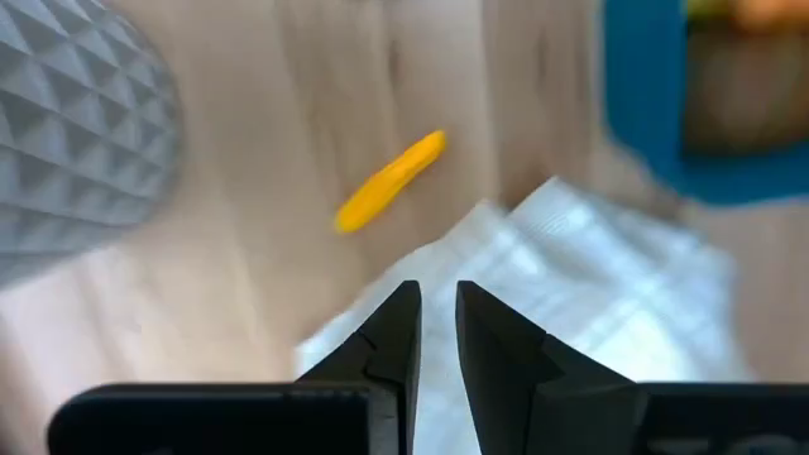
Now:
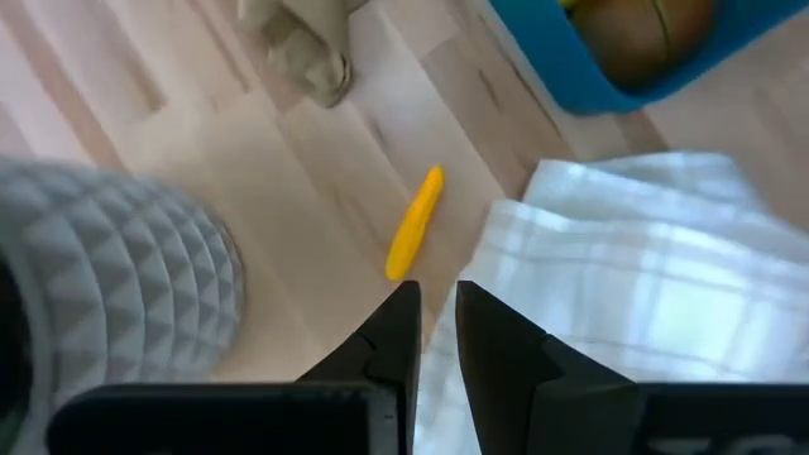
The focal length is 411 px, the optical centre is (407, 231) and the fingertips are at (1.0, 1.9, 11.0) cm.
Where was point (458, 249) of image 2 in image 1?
[426, 222]
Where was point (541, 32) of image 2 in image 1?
[640, 43]
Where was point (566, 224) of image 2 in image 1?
[542, 270]
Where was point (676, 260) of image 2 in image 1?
[625, 334]
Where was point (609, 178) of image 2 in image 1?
[605, 241]
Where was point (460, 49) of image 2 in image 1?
[535, 4]
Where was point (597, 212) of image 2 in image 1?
[577, 266]
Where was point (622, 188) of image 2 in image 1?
[612, 257]
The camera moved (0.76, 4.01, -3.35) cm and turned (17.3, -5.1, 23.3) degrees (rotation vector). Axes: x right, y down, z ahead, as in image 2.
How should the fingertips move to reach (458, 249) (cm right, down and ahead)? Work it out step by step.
Match in image 1: (426, 222)
Lens distortion: small
Without the rotation = (426, 222) rotated by (-17.3, 5.1, -23.3) degrees = (484, 331)
Shift in y = 331 − 249 = 82 px
Pixels from centre = 331 − 231 = 100 px
Depth = (focal length × move down − pixels from centre × move ahead) / shift = (411 × 4.01 − 100 × (-3.35)) / 82 = (1648.11 − (-335)) / 82 = 1983.11 / 82 = 24.2 cm
Right of the camera = (x − centre x) × depth / focal length = (458 − 407) × 24.2 / 411 = 3.0 cm
Down from the camera = (y − centre y) × depth / focal length = (249 − 231) × 24.2 / 411 = 1.1 cm
From the fingertips = (right, down, depth) − fingertips = (3.0, 1.1, 24.2) − (1.0, 1.9, 11.0) = (2.0, -0.8, 13.2) cm
Between the fingers? no
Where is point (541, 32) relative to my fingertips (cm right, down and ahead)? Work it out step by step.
Match in image 1: (640, 43)
Lens distortion: small
Without the rotation = (640, 43) rotated by (-17.3, 5.1, -23.3) degrees = (595, 95)
Shift in y = 95 − 32 = 63 px
Pixels from centre = 95 − 231 = -136 px
Depth = (focal length × move down − pixels from centre × move ahead) / shift = (411 × 4.01 − (-136) × (-3.35)) / 63 = (1648.11 − 455.6) / 63 = 1192.51 / 63 = 18.9 cm
Right of the camera ≈ 6.2 cm
Down from the camera ≈ -9.3 cm
From the fingertips = (right, down, depth) − fingertips = (6.2, -9.3, 18.9) − (1.0, 1.9, 11.0) = (5.2, -11.2, 7.9) cm
Between the fingers? no
